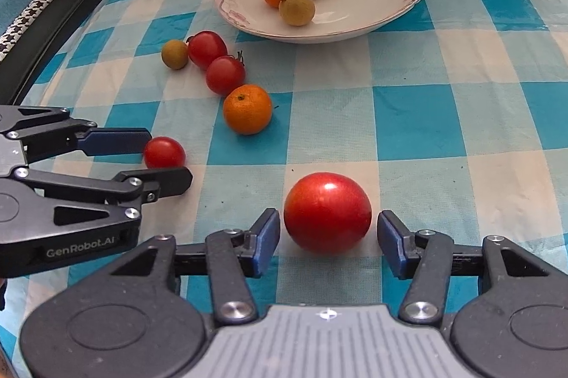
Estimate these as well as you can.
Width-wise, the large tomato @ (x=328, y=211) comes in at 3.7 cm.
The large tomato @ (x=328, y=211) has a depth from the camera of 12.2 cm.
